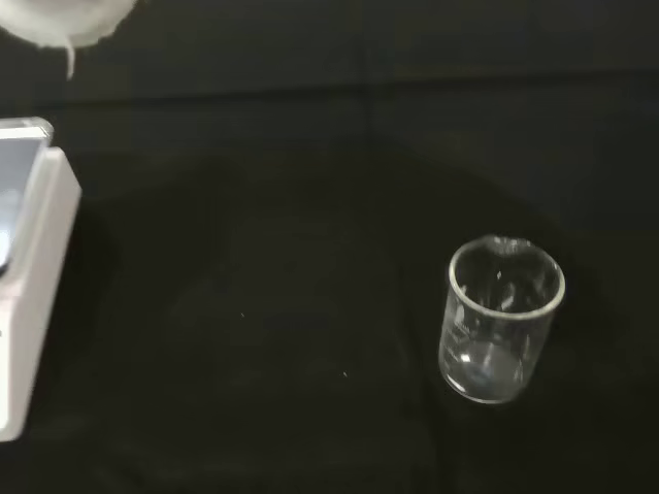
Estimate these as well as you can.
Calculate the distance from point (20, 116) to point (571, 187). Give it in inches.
That's roughly 21.1 in.
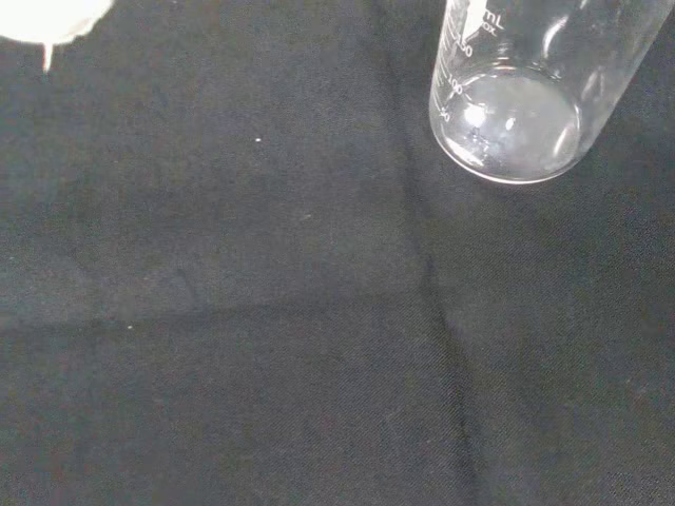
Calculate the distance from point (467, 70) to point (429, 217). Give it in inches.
That's roughly 2.2 in.
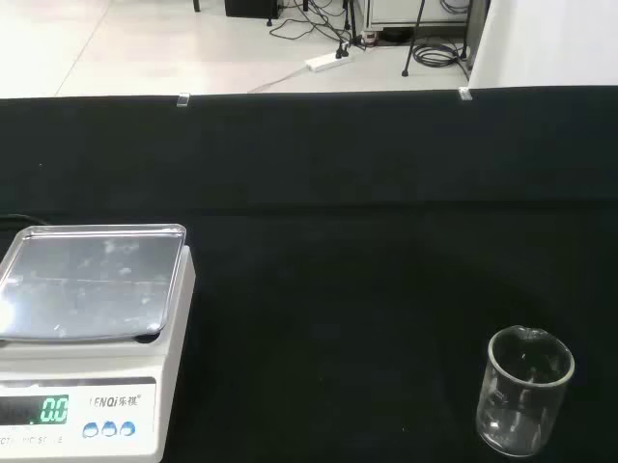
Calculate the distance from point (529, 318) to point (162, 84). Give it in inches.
That's roughly 91.5 in.
